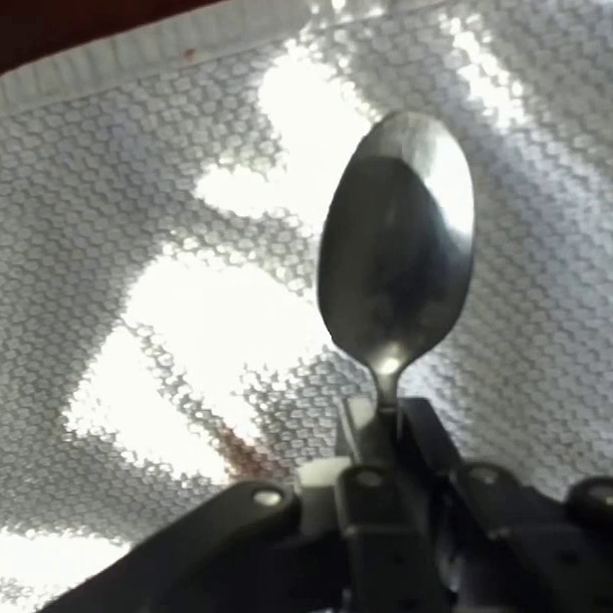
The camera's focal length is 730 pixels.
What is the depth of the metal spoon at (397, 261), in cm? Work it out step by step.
Real size ≈ 3.2 cm
Edge pixels: (319, 253), (470, 270)
Apparent size = √((470 − 319)² + (270 − 253)²) = 152 px
Distance = focal length × real size / apparent size = 730 × 3.2 / 152 = 15.4 cm
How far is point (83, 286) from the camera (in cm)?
22.8
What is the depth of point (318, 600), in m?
0.126
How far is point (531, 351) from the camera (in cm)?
20.8
